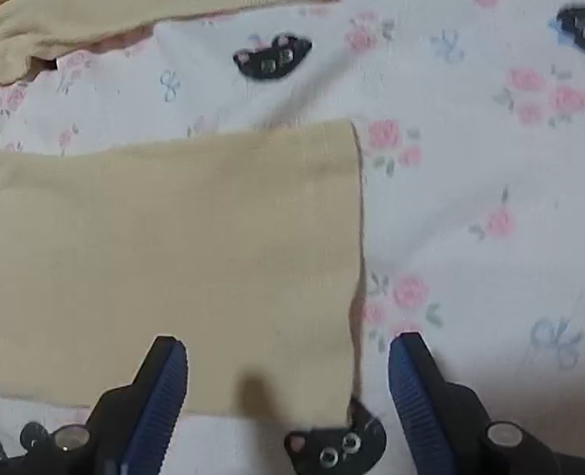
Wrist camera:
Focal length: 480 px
How far away from the viewer does the bedspread at pixel (532, 181) sit? Roughly is fine.

About 14 cm

How far does the cream sweater at pixel (115, 242) lie from the point of view of this shot? Roughly is fine.

About 18 cm

Say which is more distant from the camera: the surface at (575, 230) or the surface at (396, 212).

The surface at (396, 212)

The surface at (171, 79) nearer to the lens than the surface at (520, 130)?

No

